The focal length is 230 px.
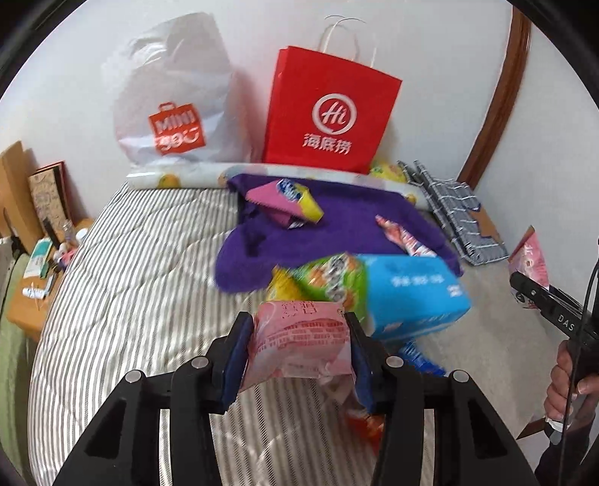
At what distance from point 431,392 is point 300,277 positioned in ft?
0.49

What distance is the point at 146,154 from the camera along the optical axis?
0.32 metres

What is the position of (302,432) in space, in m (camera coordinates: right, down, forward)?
(0.003, 0.148, 0.138)

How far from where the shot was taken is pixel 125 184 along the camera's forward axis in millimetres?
350

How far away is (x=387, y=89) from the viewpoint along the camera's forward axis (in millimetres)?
355

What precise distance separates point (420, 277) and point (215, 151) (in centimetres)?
36.5

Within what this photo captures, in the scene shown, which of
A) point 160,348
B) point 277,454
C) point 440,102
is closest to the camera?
point 277,454

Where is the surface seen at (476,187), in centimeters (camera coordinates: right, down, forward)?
(62.5, -20.9, 63.2)

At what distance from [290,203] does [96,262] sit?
10.62 inches

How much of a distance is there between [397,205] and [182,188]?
0.41 m

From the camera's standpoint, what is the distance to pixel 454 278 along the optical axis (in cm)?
23.9

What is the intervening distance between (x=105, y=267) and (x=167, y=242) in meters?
0.09

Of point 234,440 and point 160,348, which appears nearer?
point 234,440

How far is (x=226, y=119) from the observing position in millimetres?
335

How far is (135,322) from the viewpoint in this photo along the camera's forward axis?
17.7cm

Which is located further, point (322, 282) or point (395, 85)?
point (395, 85)

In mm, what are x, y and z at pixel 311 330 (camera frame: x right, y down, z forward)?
(5, 37, 93)

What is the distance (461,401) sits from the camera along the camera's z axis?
1.79 inches

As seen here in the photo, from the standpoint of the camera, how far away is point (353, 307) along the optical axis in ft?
0.60

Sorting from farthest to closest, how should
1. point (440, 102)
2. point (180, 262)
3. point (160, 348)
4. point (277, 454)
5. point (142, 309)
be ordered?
point (440, 102) → point (180, 262) → point (142, 309) → point (160, 348) → point (277, 454)

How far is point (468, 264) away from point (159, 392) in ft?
1.68

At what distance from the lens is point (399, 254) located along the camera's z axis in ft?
1.12

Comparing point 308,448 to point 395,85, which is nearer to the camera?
point 308,448
